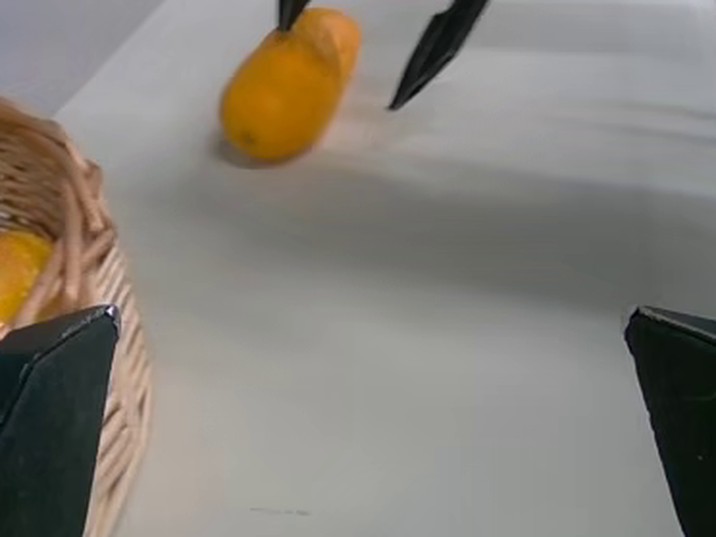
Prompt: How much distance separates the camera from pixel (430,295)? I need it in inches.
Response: 12.8 in

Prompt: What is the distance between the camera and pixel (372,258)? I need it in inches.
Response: 13.5 in

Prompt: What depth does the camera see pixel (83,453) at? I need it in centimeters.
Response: 8.6 cm

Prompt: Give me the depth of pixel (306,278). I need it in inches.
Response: 13.2 in

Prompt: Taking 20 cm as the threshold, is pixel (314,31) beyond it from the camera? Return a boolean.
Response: True

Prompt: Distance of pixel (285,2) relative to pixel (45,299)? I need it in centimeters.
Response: 23.2 cm

